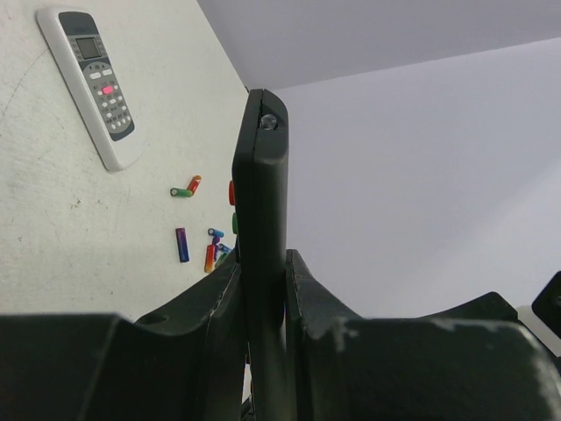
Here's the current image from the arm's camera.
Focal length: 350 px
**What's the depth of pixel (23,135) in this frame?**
Approx. 22.9 cm

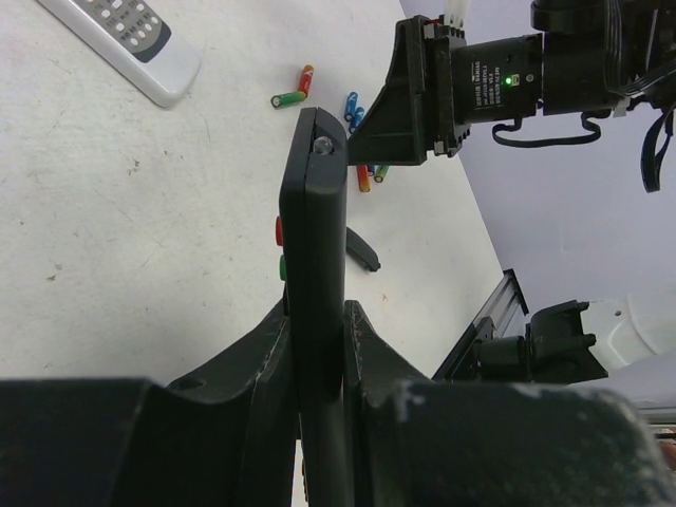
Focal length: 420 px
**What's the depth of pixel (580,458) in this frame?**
Approx. 3.1 cm

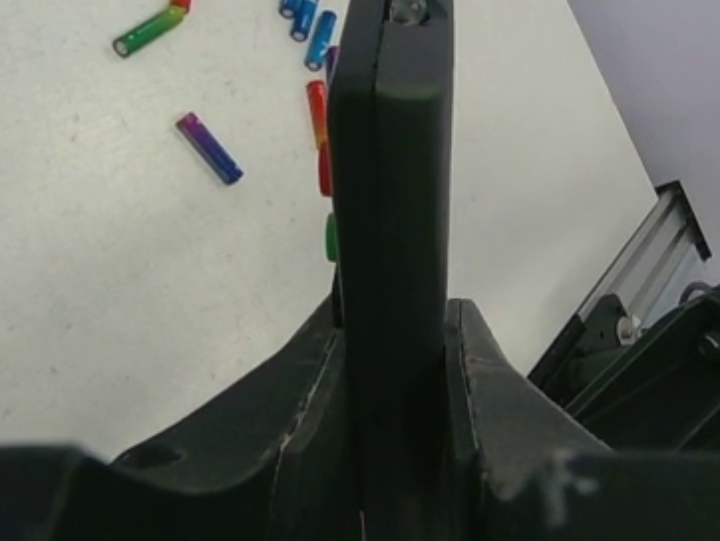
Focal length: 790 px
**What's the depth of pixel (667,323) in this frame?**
Approx. 18.4 cm

